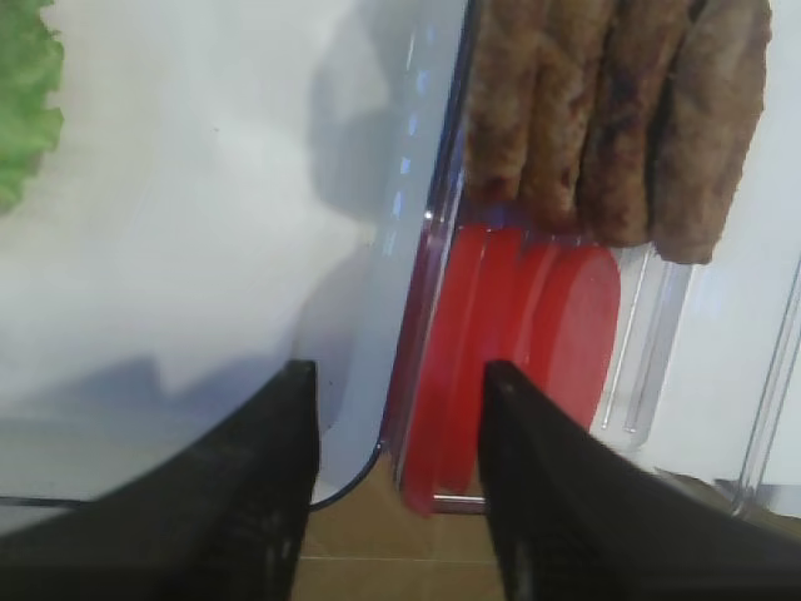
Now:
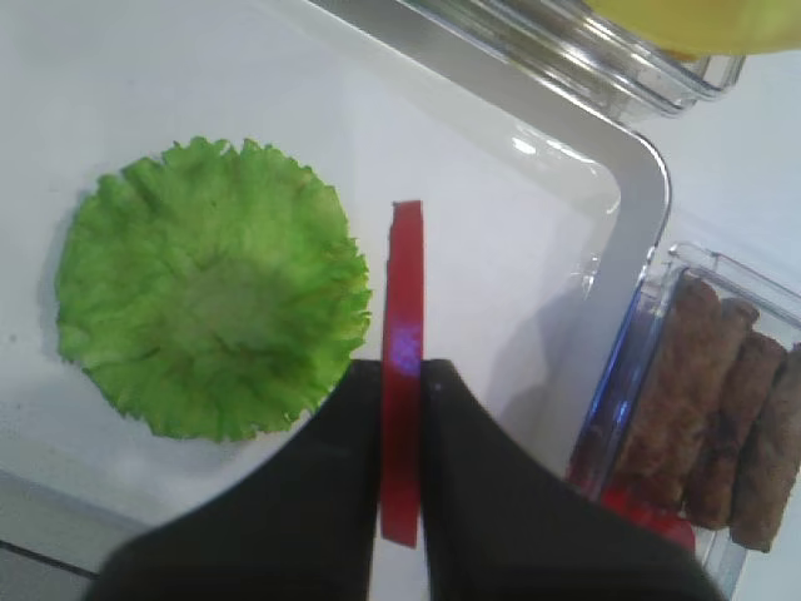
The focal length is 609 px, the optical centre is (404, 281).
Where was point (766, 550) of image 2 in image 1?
[706, 259]
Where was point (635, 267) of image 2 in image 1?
out of view
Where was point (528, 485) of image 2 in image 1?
on the gripper
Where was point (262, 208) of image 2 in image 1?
out of view
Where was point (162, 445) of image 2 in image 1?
out of view
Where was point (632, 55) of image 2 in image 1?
out of view
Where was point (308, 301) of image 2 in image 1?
out of view
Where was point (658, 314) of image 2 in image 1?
out of view
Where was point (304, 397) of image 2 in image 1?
out of view
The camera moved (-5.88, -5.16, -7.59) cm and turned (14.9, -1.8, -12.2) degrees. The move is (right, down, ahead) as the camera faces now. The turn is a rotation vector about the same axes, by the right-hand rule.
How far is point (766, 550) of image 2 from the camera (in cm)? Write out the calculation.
Same point in image 1: (706, 259)
Lens distortion: small
Corrected for the turn = (706, 259) rotated by (-14.9, 1.8, 12.2) degrees = (723, 491)
Disparity in y = 491 - 550 = -59 px
Pixels from centre = 491 - 281 = 210 px
Depth = (focal length * move down - pixels from centre * move ahead) / disparity = (609 * (-5.16) - 210 * (-7.59)) / (-59) = (-3142.44 - (-1593.9)) / (-59) = -1548.54 / (-59) = 26.2 cm
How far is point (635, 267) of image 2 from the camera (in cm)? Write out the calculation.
Same point in image 1: out of view, so can't triangulate
Depth by eye ≈ 28.1 cm
